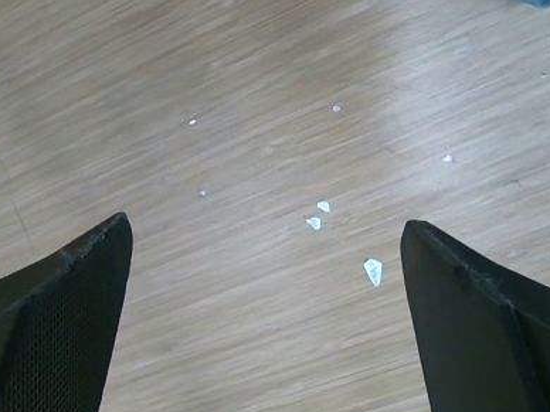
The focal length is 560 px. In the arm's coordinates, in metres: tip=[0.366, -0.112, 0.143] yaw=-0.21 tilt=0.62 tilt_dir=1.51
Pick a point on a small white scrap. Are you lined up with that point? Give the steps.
Small white scrap: at (374, 269)
Where the gripper would land if lowered vertically: (302, 128)
Gap right in the image ≈ 0.039 m
Gap up in the image ≈ -0.076 m
Image right, in the arm's axes = (cos(yaw), sin(yaw)) = (cos(-0.21), sin(-0.21)) = (0.978, -0.208)
Image up, in the arm's axes = (-sin(yaw), cos(yaw)) = (0.208, 0.978)
Move = gap right × image right + gap up × image up = 0.039 × (0.978, -0.208) + (-0.076) × (0.208, 0.978) = (0.022, -0.082) m
New position = tip + move = (0.366, -0.112) + (0.022, -0.082) = (0.388, -0.194) m
Distance to move = √(0.022² + (-0.082)²) = 0.085 m
Lined up (within 0.02 m)? 0.085 ≥ 0.02, so no
